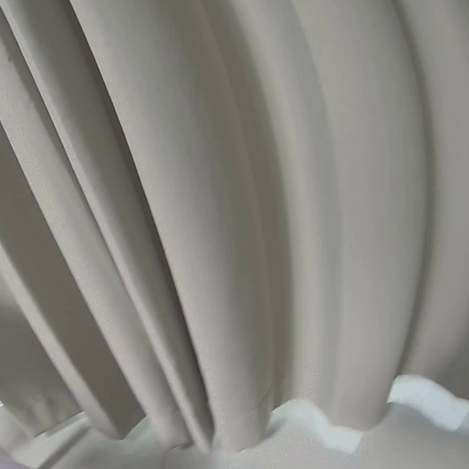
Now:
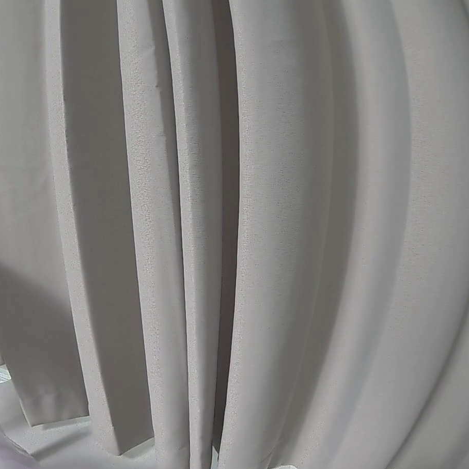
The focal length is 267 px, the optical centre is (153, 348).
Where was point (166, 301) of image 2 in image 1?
[97, 269]
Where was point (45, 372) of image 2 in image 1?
[27, 381]
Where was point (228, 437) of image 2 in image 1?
[214, 388]
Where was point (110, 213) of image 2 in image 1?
[21, 202]
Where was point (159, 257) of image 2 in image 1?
[73, 227]
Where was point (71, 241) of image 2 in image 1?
out of view
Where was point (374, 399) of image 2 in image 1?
[354, 304]
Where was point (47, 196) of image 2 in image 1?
out of view
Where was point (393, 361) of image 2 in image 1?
[362, 256]
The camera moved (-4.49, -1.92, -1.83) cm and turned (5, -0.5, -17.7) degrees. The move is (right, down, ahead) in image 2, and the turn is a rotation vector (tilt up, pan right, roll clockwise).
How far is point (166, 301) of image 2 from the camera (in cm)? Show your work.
Same point in image 1: (97, 269)
Lens distortion: small
With the camera's turn undone = (97, 269) rotated by (-5, 0.5, 17.7) degrees = (123, 281)
Shift in x = 123 - 166 = -43 px
Pixels from centre = 123 - 153 = -30 px
Depth = (focal length · move right - pixels from centre · move ahead) / shift = (267 · (-4.49) - (-30) · (-1.83)) / (-43) = (-1198.83 - 54.9) / (-43) = -1253.73 / (-43) = 29.2 cm
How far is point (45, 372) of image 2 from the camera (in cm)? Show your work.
Same point in image 1: (27, 381)
Lens distortion: too large to triangulate
Depth ≈ 52.3 cm
